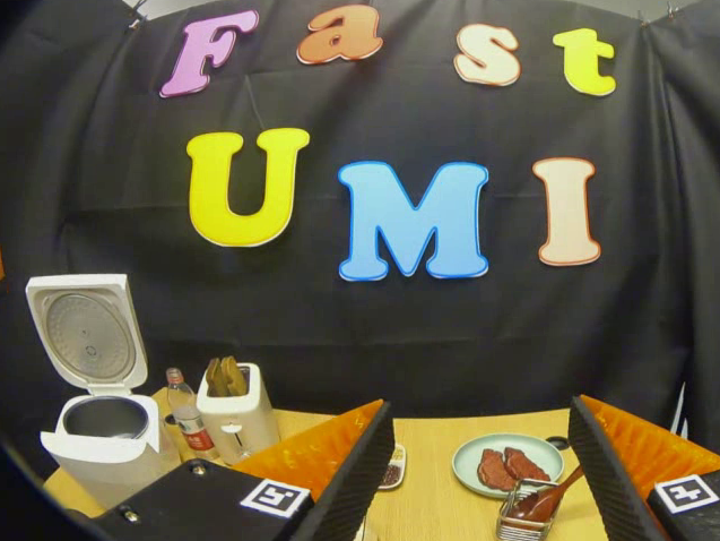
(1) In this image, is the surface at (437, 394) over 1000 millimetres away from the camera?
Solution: no
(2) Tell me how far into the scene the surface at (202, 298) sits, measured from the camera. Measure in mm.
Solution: The depth is 870 millimetres.
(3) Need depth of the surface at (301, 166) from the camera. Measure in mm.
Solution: Estimated at 829 millimetres.
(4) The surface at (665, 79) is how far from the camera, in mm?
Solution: That's 646 millimetres.
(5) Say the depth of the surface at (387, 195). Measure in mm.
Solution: 824 millimetres from the camera.
